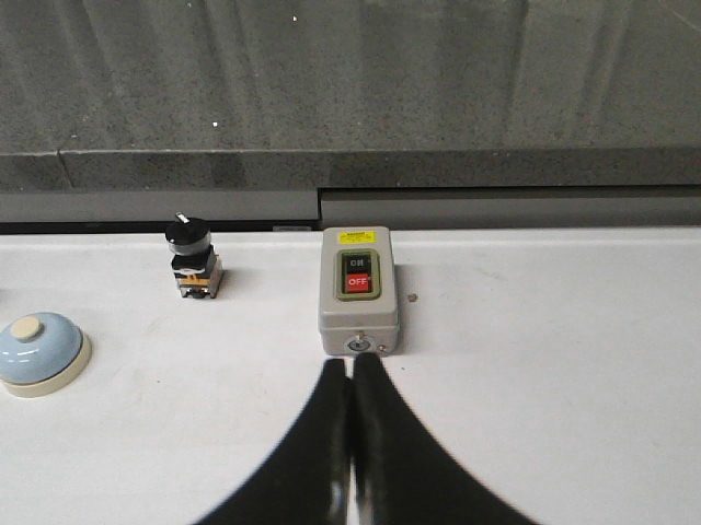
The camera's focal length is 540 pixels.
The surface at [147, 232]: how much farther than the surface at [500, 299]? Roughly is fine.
0.08 m

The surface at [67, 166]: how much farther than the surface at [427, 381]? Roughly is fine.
0.08 m

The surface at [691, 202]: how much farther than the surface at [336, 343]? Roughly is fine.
0.11 m

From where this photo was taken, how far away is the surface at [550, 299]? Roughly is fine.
0.45 m

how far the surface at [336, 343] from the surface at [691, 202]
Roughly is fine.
0.37 m

